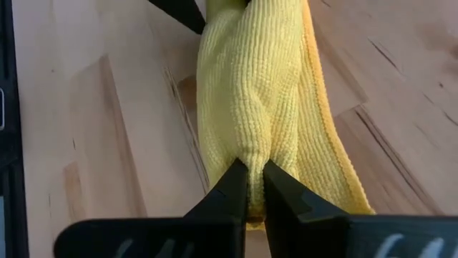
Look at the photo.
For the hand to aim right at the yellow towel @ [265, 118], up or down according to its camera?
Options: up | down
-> up
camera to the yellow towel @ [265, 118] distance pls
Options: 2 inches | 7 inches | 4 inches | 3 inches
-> 4 inches
